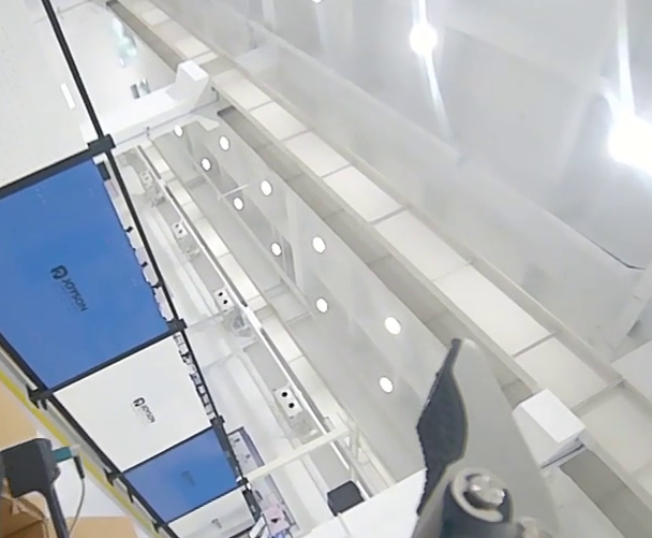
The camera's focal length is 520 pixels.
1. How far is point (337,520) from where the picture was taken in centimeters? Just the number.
593
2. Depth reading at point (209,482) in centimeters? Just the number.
484
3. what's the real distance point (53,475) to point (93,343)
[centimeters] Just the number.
315
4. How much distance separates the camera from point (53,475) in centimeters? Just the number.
31
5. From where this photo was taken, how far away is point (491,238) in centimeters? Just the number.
602
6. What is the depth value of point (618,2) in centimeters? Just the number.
425
